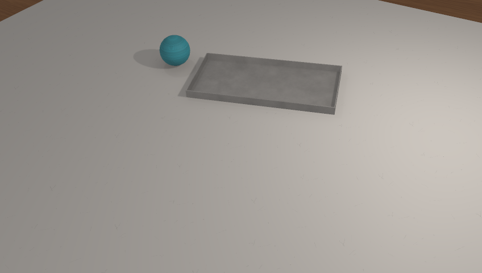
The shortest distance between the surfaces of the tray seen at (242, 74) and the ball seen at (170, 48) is 34 mm.
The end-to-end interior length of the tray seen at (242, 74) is 312 mm.
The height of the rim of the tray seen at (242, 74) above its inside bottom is 16 mm.
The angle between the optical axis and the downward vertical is 48 degrees.
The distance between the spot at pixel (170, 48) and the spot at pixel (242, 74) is 173 mm.
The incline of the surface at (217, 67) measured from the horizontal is 0 degrees.
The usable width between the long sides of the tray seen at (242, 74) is 148 mm.
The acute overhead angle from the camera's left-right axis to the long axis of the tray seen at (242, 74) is 14 degrees.
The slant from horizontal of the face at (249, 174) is 0 degrees.
